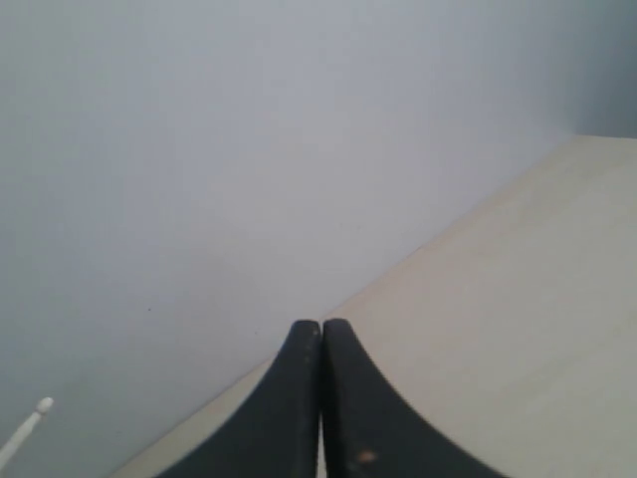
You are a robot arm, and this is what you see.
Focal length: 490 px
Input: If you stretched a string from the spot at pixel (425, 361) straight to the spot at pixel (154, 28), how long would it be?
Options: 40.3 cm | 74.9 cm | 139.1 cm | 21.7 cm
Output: 40.3 cm
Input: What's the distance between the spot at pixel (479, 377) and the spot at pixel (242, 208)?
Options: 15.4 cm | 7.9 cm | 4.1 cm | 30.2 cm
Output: 30.2 cm
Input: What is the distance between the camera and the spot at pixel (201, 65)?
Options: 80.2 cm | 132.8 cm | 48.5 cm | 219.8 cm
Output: 48.5 cm
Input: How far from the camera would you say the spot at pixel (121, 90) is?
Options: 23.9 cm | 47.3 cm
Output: 47.3 cm
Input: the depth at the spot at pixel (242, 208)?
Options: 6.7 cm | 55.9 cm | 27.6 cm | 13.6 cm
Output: 55.9 cm
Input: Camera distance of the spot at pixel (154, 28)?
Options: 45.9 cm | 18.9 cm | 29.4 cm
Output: 45.9 cm
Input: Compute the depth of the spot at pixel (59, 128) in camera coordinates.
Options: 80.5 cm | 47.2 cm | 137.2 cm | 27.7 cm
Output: 47.2 cm
